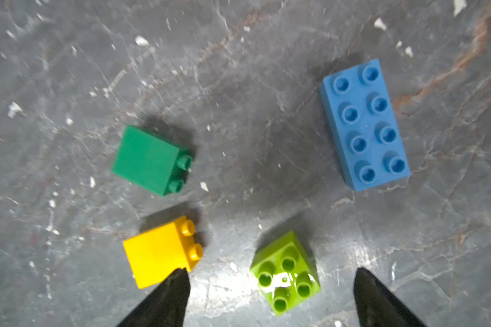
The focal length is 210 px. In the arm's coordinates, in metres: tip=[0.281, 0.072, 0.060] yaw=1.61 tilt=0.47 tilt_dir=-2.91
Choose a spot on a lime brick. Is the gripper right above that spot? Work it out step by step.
Lime brick: at (285, 274)
Where the gripper would land: (280, 248)
Error right in the image: about 0.003 m
Error up in the image: about -0.014 m
Image right, in the arm's axes = (cos(yaw), sin(yaw)) = (cos(1.61), sin(1.61)) = (-0.039, 0.999)
Image up, in the arm's axes = (-sin(yaw), cos(yaw)) = (-0.999, -0.039)
Move = error right * image right + error up * image up = 0.003 * (-0.039, 0.999) + (-0.014) * (-0.999, -0.039) = (0.014, 0.004) m
New position = tip + move = (0.281, 0.072) + (0.014, 0.004) = (0.295, 0.076) m
Length of the move = sqrt(0.014^2 + 0.004^2) = 0.015 m
Lined up (within 0.02 m)? 0.015 < 0.02, so yes
